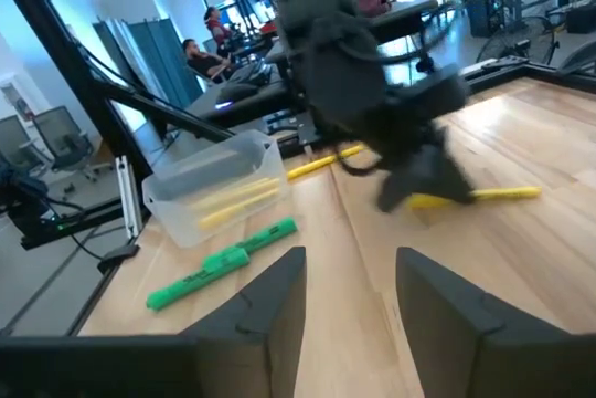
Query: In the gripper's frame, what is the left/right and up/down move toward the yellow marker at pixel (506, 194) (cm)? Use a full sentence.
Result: Move the gripper 18.1 cm to the right and 6.7 cm down.
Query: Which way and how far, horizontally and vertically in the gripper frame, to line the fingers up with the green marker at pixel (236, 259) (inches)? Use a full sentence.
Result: The gripper should go 4.1 in to the left and 5.8 in down.
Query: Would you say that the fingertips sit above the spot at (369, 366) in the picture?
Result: Yes.
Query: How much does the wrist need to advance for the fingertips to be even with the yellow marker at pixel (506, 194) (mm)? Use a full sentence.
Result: The approach-axis offset between the TCP and the yellow marker at pixel (506, 194) is 254 mm.
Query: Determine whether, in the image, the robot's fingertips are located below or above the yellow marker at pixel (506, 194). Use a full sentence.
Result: In the image, the robot's fingertips are below the yellow marker at pixel (506, 194).
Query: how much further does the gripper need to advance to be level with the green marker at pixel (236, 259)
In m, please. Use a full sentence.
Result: Along the gripper's pointing direction, the green marker at pixel (236, 259) lies ahead of the fingertips by 0.260 m.
